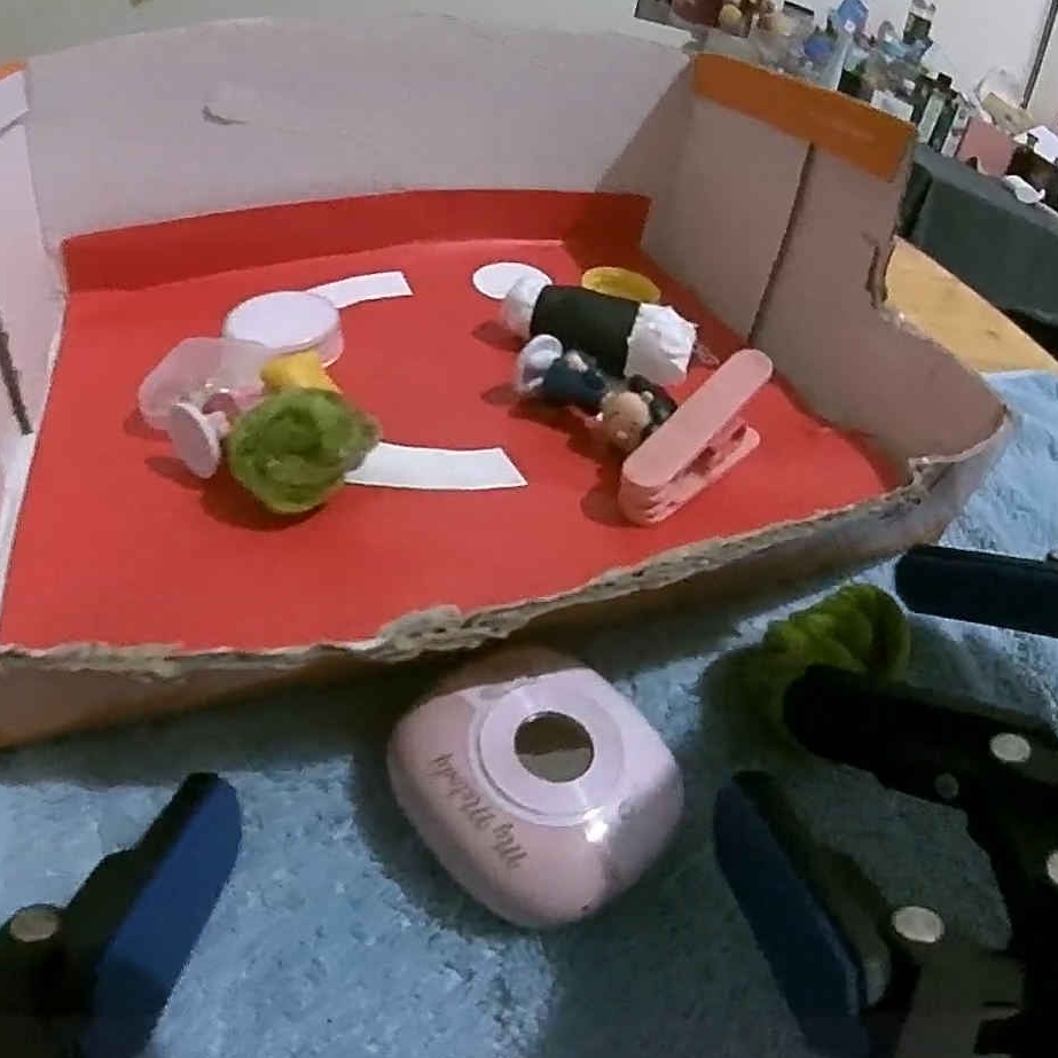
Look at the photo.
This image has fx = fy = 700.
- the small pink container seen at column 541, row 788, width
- About 2 inches.
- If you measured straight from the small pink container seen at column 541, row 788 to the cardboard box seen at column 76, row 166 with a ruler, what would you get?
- About 10 inches.
